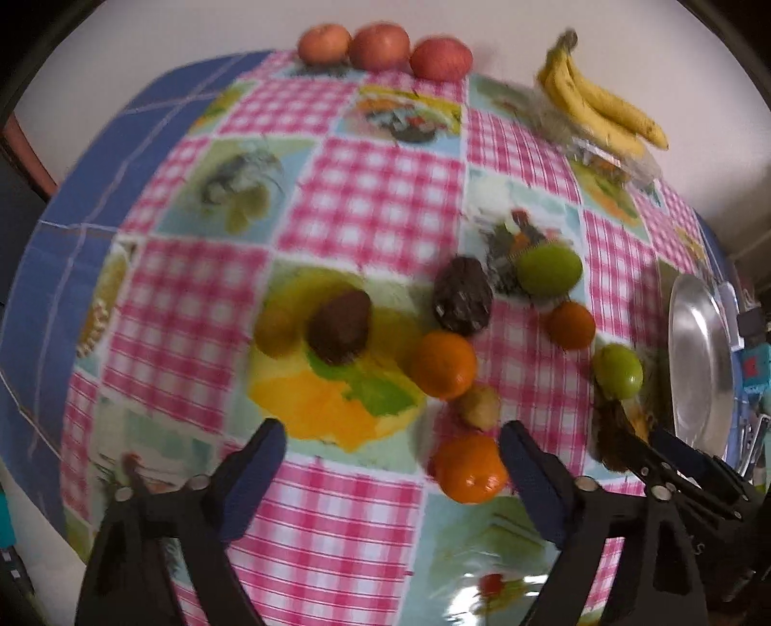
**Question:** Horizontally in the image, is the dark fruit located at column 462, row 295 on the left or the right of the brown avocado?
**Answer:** right

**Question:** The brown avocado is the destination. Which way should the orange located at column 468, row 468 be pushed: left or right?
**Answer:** left

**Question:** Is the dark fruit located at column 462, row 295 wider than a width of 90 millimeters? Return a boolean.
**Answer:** false

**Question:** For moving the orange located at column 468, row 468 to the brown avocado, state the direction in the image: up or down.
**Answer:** up

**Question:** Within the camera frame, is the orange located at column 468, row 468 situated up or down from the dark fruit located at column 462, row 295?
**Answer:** down

